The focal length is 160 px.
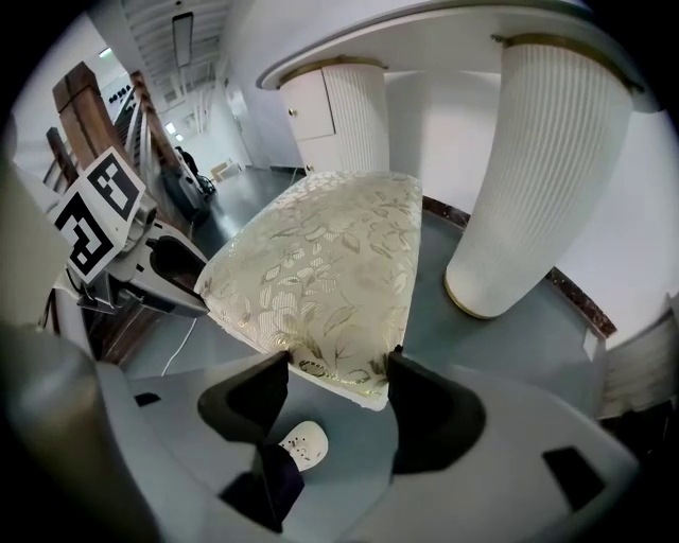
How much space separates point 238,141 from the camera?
2646 mm

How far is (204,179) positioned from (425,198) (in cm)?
398.0

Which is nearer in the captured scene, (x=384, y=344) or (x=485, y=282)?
(x=384, y=344)

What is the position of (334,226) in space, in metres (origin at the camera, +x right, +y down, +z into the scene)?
(-0.001, -0.042, 0.142)

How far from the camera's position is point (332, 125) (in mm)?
423

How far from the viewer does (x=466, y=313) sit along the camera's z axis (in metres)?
0.48

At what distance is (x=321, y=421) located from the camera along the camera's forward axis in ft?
1.18

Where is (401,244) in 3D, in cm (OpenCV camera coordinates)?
(5.4, -2.3, 12.4)

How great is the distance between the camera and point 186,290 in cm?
13.7

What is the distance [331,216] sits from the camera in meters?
0.15

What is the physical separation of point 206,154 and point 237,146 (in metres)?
1.43

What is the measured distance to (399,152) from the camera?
0.75 metres

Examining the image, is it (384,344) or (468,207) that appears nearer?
(384,344)

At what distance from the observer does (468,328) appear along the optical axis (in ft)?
1.46

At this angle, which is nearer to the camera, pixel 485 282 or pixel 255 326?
pixel 255 326

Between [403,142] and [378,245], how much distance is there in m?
0.94

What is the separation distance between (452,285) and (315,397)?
1.906 ft

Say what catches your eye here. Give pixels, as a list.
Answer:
- dressing table (424, 44)
